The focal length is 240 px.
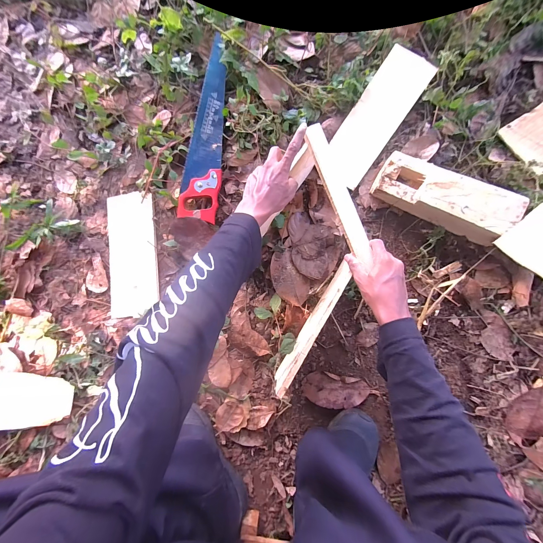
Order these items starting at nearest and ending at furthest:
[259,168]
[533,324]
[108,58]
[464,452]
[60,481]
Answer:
1. [60,481]
2. [464,452]
3. [259,168]
4. [533,324]
5. [108,58]

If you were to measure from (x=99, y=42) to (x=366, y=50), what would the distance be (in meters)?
0.735

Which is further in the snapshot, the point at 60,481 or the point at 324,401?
the point at 324,401

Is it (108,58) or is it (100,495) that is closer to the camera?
(100,495)

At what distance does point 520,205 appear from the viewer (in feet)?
1.486

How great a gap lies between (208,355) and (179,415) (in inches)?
2.70

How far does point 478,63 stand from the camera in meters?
0.521

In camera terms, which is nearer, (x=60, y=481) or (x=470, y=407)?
(x=60, y=481)

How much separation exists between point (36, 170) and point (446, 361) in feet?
3.783

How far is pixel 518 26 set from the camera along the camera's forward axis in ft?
1.608

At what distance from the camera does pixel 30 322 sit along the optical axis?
0.584 metres

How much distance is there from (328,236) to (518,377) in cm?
47.6

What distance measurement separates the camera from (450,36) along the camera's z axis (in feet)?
1.713

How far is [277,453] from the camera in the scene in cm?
53.9

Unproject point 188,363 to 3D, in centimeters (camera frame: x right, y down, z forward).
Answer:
(-8.6, 9.6, 25.3)

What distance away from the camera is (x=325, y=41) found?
579 millimetres

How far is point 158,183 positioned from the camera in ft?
1.969

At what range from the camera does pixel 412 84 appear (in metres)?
0.536

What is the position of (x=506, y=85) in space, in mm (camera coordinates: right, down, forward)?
(512, -404, 527)

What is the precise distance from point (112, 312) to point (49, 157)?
0.486 metres

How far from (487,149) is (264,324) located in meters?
0.617

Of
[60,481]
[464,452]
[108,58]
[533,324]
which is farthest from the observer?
[108,58]

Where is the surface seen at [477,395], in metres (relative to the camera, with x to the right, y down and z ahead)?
(0.425, 0.255, 0.500)
